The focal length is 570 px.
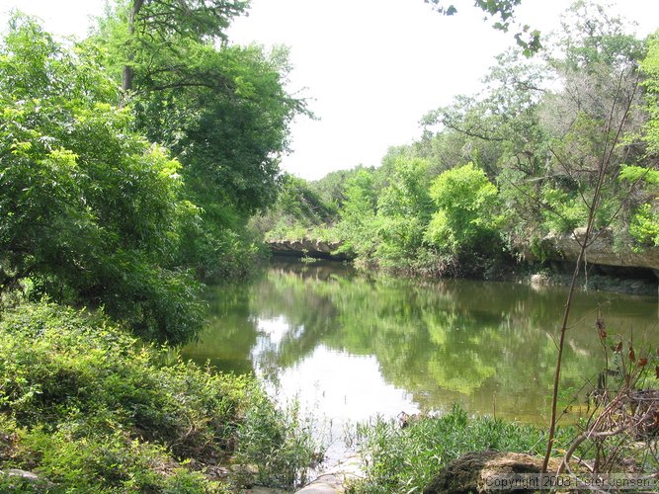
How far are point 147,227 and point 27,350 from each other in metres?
3.80

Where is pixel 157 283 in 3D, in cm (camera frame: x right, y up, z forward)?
(-260, -55, 865)

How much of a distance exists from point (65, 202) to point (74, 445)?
4.00 m

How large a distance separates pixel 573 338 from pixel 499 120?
2260cm

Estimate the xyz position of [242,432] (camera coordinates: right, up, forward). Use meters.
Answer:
(-0.93, -1.98, 6.12)

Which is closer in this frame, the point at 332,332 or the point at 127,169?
the point at 127,169

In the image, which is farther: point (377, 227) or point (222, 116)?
point (377, 227)

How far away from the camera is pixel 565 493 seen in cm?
319

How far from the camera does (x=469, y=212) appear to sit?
116 ft

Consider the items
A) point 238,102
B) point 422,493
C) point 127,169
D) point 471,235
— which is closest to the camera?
point 422,493

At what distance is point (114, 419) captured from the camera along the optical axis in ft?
16.4

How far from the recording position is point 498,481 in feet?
11.0

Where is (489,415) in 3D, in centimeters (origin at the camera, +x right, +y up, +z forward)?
(245, -258, 877)

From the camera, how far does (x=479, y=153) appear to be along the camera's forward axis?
3791 centimetres

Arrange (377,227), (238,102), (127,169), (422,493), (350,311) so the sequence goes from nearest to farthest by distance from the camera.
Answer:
(422,493)
(127,169)
(238,102)
(350,311)
(377,227)

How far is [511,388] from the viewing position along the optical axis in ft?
34.1

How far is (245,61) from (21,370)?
13660 mm

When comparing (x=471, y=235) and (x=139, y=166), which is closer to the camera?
(x=139, y=166)

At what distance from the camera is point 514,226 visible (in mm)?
32219

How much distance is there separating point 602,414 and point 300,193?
137ft

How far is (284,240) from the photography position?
5838cm

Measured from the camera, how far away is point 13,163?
690cm

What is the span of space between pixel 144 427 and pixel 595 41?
33396mm
